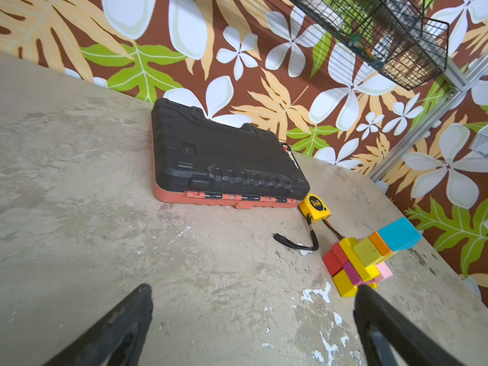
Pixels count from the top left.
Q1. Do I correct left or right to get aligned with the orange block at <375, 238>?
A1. right

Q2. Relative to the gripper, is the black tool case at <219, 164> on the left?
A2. yes

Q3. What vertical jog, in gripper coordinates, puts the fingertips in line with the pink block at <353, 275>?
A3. down: 0.159 m

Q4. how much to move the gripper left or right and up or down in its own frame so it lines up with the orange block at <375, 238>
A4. right: 0.168 m, then down: 0.102 m

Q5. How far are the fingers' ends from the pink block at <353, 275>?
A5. 0.259 m

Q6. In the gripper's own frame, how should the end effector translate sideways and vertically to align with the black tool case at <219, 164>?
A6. left: 0.046 m, then down: 0.025 m

